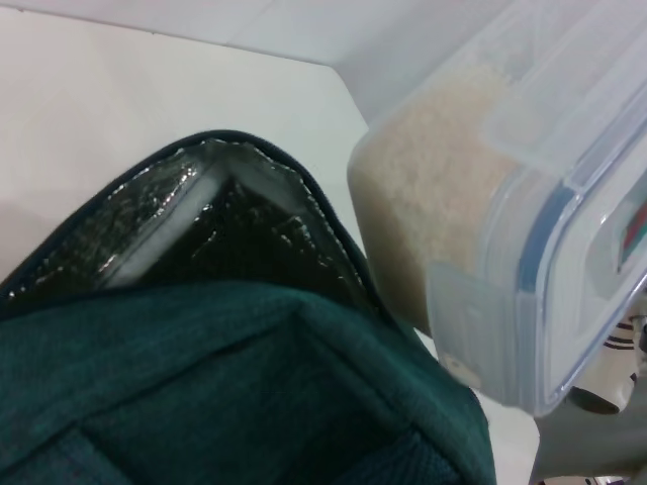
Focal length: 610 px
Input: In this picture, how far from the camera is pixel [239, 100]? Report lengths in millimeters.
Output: 601mm
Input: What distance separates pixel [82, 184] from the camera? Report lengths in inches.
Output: 15.6in
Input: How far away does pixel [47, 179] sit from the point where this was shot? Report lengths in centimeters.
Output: 37.6cm
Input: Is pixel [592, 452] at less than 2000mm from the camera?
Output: yes
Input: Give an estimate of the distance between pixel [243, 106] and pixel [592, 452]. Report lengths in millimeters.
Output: 697mm
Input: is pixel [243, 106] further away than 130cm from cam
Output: no
